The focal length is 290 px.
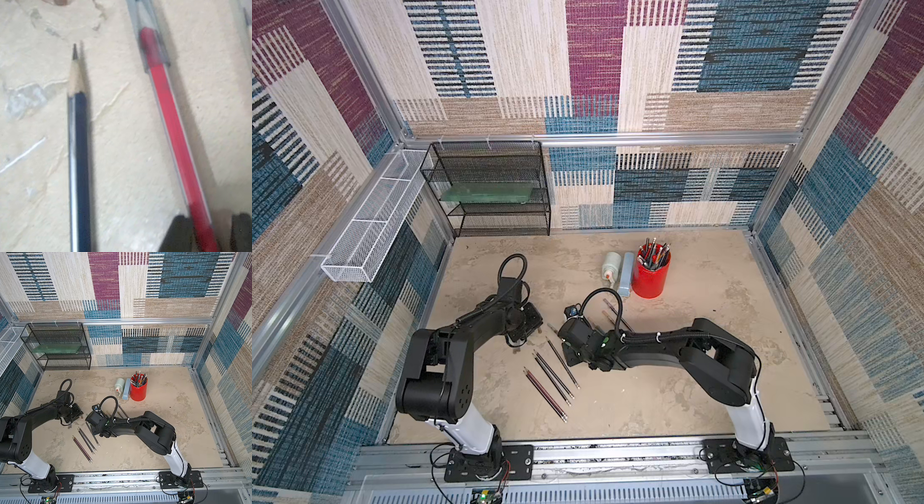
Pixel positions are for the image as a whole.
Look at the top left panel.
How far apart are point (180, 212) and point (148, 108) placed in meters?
0.037

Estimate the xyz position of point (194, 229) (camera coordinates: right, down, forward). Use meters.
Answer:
(0.024, 0.032, 0.103)

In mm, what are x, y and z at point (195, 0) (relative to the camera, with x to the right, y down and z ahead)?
(26, -45, 106)

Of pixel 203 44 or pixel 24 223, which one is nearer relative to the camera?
pixel 203 44

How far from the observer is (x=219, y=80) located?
102 millimetres

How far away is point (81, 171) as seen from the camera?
124 mm

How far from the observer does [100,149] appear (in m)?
0.123

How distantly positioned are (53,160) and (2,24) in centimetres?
6.3

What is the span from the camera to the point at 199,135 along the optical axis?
0.105m

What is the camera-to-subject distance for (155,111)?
0.113 m

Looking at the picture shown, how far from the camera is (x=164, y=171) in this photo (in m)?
0.111

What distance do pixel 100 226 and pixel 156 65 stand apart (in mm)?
59

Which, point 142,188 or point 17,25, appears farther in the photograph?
point 17,25

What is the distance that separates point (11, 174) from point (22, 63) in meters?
0.042

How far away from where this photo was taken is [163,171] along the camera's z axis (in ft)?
0.365

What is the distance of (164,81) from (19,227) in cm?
7.8

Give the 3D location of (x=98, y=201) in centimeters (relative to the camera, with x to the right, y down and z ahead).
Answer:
(-0.8, 2.5, 12.2)

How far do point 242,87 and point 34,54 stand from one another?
3.50 inches

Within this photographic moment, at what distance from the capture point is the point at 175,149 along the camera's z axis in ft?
0.346

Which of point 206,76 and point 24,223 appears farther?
point 24,223

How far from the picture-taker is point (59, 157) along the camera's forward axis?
0.130 meters
